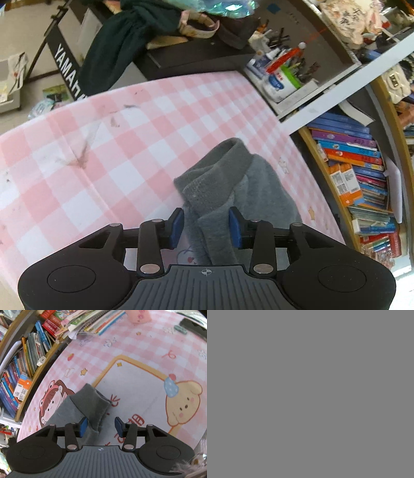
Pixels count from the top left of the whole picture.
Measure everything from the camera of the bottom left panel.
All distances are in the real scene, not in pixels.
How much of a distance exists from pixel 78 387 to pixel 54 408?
115 mm

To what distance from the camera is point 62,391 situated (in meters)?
0.300

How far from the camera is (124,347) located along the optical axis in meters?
0.229

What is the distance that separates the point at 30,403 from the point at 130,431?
556 mm

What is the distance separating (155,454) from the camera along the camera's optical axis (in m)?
0.044

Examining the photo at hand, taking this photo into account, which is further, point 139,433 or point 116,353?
point 116,353

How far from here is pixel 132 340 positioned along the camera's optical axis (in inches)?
8.83

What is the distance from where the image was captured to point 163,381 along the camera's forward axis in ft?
0.506

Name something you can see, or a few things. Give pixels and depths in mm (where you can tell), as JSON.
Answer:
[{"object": "pink box", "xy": [138, 315]}, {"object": "cartoon desk mat", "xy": [136, 387], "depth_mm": 180}]

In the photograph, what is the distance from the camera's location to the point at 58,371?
14.39 inches

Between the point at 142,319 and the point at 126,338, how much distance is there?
0.098 metres

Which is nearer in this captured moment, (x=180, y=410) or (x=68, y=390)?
(x=180, y=410)

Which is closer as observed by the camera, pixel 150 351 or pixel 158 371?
pixel 158 371

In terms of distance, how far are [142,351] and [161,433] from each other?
194mm

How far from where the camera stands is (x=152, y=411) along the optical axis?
15.0 centimetres

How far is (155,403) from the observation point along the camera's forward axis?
15.1 cm

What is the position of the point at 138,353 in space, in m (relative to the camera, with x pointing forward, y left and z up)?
(0.202, -0.090, 0.102)

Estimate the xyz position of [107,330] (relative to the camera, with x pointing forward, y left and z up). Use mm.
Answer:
(294, -27, 240)
